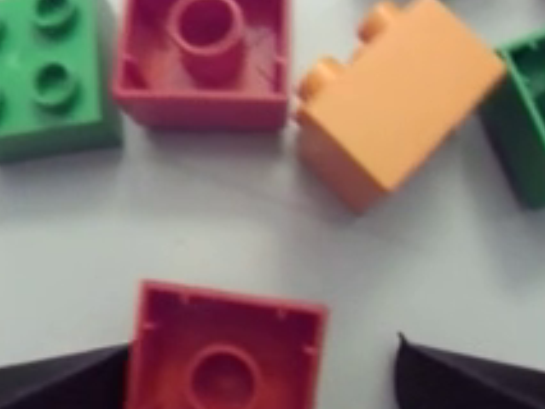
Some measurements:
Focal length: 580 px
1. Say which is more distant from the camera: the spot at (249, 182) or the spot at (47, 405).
the spot at (249, 182)
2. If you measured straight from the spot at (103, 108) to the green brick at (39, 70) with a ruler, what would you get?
15 mm
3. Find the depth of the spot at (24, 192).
120 mm
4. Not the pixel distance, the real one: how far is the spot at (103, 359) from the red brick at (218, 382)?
22 mm
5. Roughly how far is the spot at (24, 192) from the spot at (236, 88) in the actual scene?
52 mm
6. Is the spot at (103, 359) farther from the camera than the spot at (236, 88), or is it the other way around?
the spot at (236, 88)
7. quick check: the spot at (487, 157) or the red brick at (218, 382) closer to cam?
the red brick at (218, 382)
